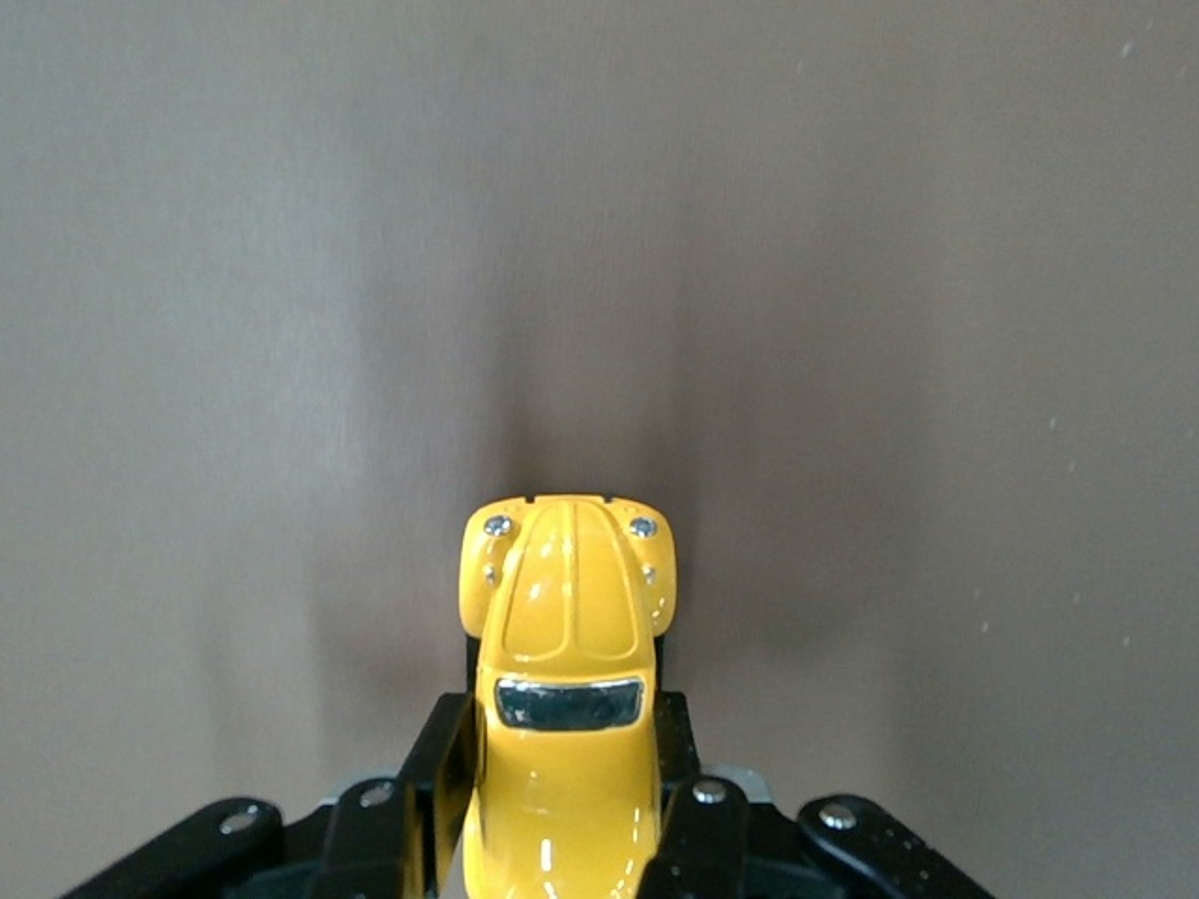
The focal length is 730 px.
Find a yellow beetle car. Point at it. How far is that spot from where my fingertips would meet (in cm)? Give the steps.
Where the fingertips would meet: at (559, 732), depth ≈ 16.4 cm
Yellow beetle car: at (568, 575), depth ≈ 14.7 cm
Ahead = object depth - fingertip depth = 14.7 - 16.4 = -1.7 cm
Right of the fingertips ≈ 0.3 cm
Down from the fingertips ≈ -3.8 cm
Distance = √(ahead² + right² + down²) = √((-1.7)² + 0.3² + (-3.8)²) = 4.2 cm
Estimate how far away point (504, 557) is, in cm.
15.2
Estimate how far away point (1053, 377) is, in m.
0.18
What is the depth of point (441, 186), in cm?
15.9
